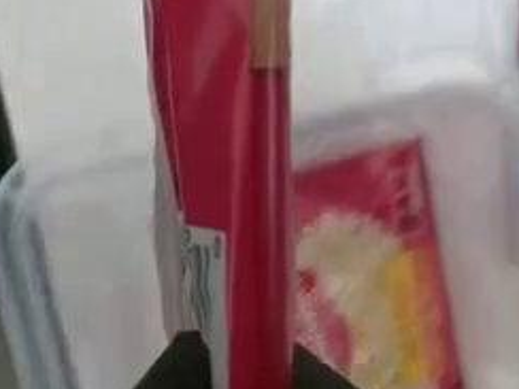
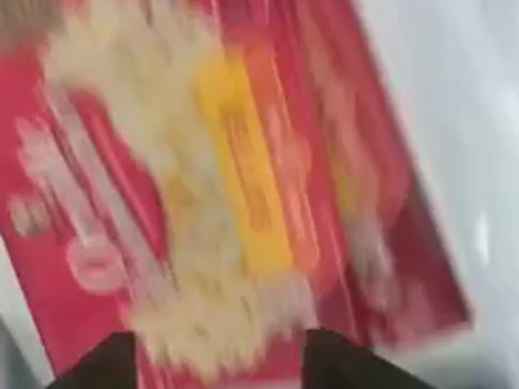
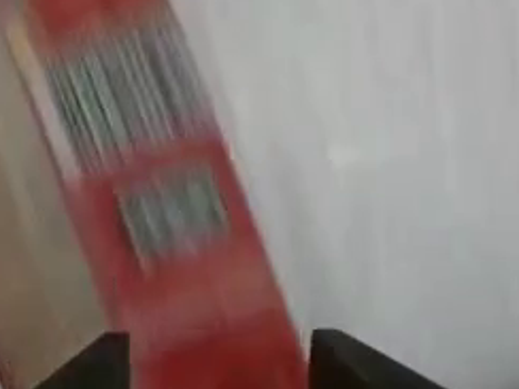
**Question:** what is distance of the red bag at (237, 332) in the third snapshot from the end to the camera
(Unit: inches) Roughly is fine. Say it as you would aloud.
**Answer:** three inches

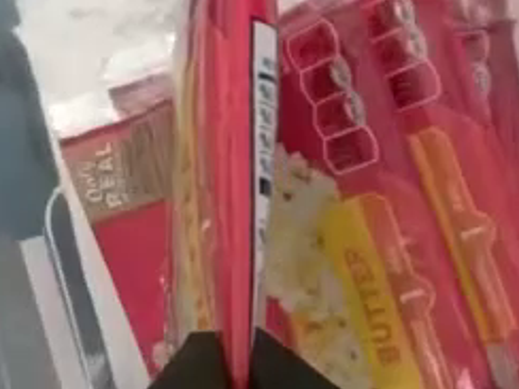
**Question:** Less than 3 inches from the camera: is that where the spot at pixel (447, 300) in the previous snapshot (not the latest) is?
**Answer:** no

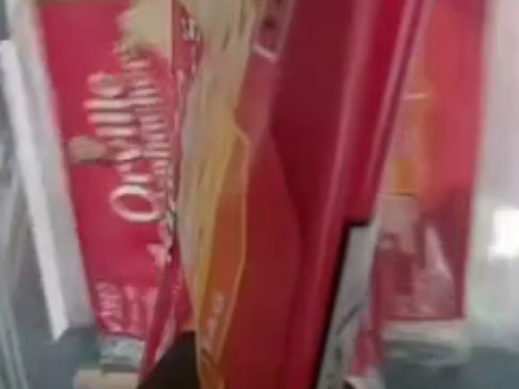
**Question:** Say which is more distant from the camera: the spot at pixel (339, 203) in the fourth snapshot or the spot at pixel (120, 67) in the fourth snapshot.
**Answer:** the spot at pixel (120, 67) in the fourth snapshot

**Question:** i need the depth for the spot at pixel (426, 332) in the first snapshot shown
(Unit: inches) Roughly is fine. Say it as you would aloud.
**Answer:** twelve inches

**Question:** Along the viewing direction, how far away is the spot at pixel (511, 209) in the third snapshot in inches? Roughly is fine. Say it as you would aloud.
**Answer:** seven inches

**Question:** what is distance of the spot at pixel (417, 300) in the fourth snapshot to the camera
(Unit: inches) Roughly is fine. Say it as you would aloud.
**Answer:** seven inches

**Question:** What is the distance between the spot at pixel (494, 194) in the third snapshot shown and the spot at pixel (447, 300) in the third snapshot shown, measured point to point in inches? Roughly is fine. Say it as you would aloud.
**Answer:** one inch

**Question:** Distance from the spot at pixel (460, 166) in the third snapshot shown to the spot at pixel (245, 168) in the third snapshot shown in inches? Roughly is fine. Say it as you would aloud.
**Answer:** two inches

